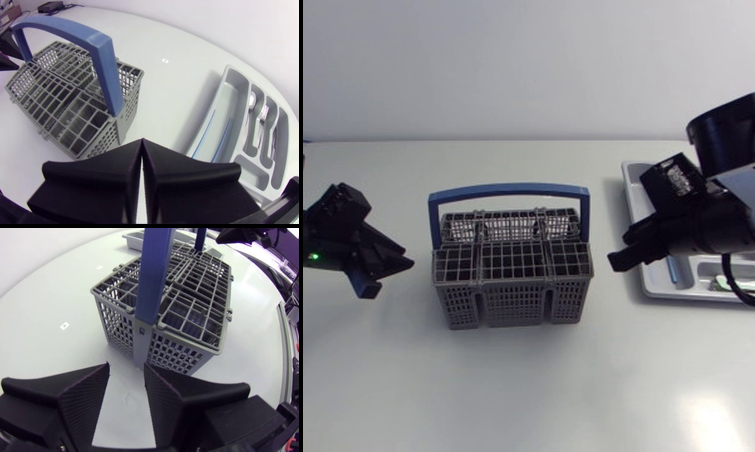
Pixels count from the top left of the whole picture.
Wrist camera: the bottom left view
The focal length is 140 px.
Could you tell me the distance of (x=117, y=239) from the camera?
0.526 metres

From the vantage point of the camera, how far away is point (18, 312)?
10.04 inches

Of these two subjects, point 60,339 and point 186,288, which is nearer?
point 186,288

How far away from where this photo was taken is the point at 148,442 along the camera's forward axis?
0.534 ft

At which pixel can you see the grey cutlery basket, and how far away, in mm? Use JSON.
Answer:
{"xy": [182, 312], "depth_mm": 137}

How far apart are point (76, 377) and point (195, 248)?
0.283m

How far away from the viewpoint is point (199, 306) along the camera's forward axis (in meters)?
0.140

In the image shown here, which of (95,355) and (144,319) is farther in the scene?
(95,355)

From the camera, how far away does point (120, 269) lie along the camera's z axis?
0.527ft

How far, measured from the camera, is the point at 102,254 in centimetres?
43.1

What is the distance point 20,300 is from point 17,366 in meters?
0.234

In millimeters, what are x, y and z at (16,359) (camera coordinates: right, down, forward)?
(-268, 48, 192)

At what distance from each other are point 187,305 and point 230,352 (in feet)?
0.615

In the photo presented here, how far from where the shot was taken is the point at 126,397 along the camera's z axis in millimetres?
196

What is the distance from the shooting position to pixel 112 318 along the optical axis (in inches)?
6.66

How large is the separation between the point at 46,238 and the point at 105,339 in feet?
1.679

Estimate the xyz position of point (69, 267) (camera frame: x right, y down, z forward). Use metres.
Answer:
(-0.262, -0.244, 0.374)

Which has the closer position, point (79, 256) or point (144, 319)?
point (144, 319)
